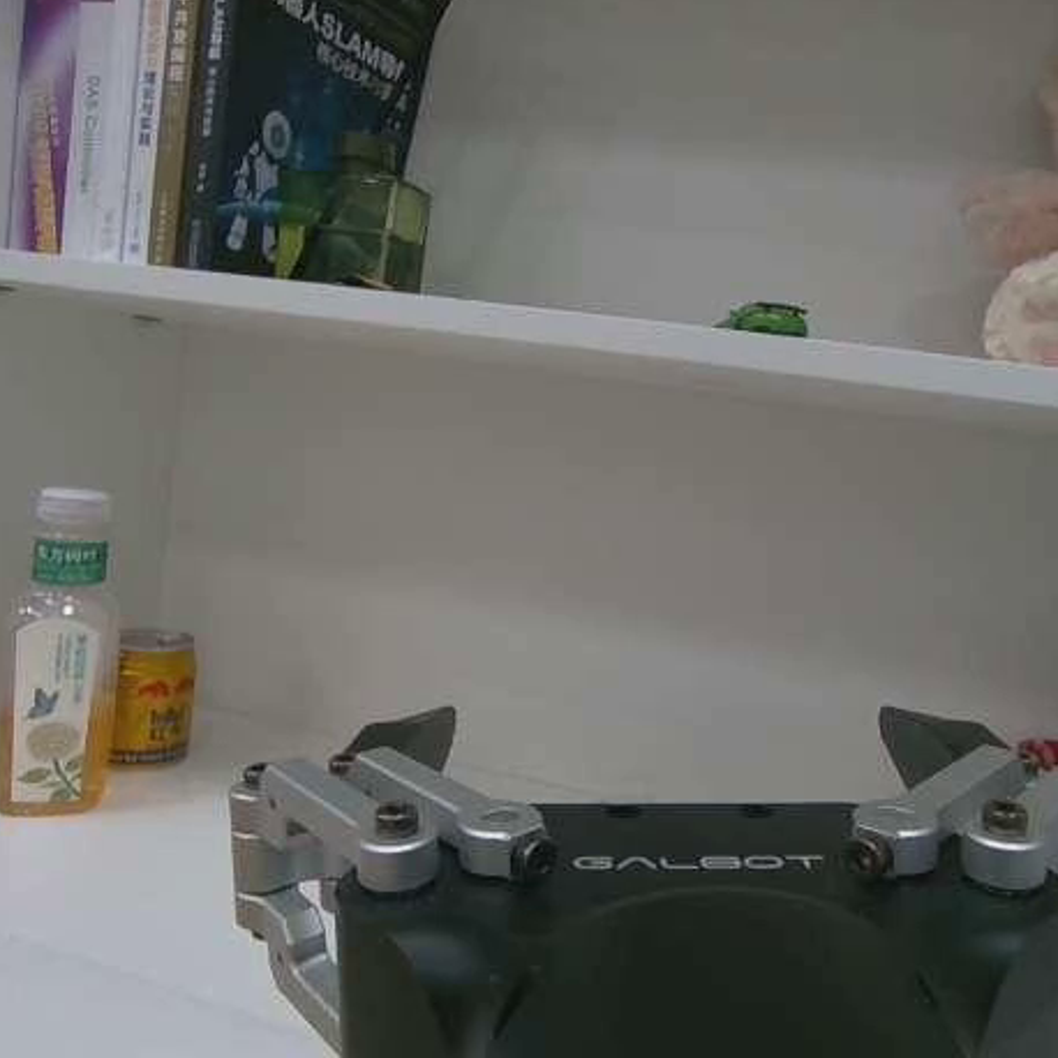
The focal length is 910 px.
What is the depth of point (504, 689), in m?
0.733
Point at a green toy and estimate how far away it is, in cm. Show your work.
Pixel: (763, 317)
Opposite edges: (729, 315), (807, 321)
Apparent size = √((807 - 729)² + (321 - 315)²) = 78 px
Real size ≈ 4.3 cm
Distance = focal length · real size / apparent size = 910 · 4.3 / 78 = 50.2 cm
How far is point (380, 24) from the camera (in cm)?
66.2
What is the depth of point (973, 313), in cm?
64.2
